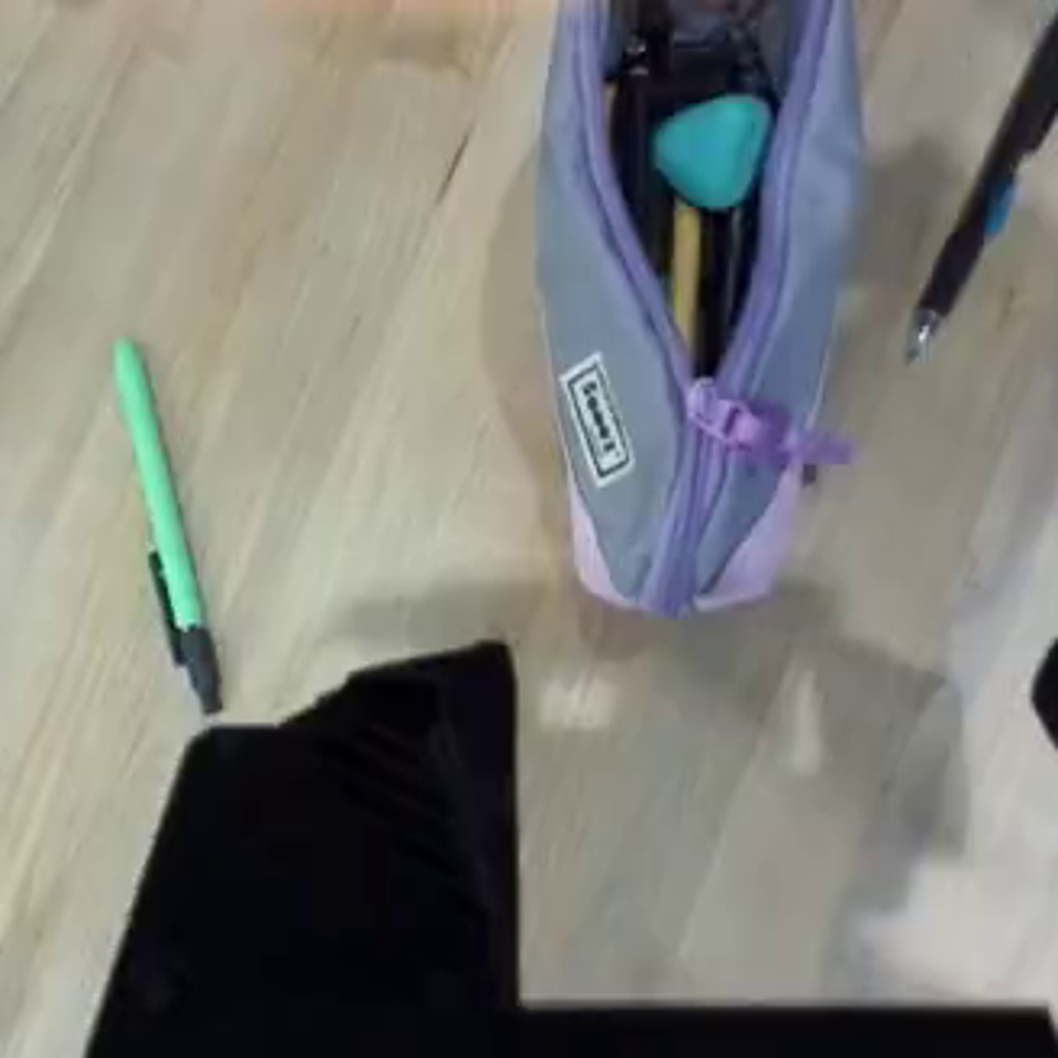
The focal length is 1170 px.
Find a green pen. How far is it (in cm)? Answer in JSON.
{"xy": [172, 566], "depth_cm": 43.1}
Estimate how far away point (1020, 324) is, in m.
0.428
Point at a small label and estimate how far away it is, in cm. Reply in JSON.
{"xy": [595, 414], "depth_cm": 38.0}
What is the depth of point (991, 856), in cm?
41.1
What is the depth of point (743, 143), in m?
0.406
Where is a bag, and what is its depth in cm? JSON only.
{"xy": [695, 449], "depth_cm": 34.3}
